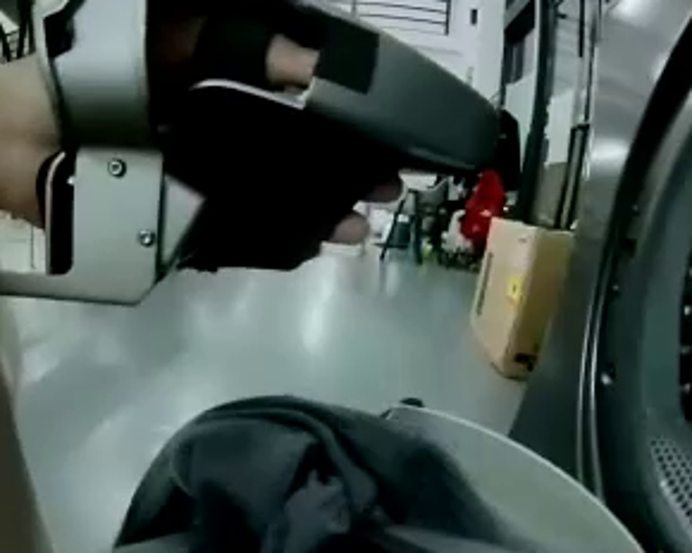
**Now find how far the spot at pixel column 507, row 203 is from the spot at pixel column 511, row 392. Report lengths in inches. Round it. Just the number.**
101

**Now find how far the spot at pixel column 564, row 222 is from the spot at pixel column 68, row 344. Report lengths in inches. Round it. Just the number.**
114

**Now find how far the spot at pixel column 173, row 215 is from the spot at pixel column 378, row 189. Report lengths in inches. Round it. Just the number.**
3

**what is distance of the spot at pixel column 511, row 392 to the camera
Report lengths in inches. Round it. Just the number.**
41

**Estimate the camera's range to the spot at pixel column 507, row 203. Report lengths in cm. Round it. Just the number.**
322

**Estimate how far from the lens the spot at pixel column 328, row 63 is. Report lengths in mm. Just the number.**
99

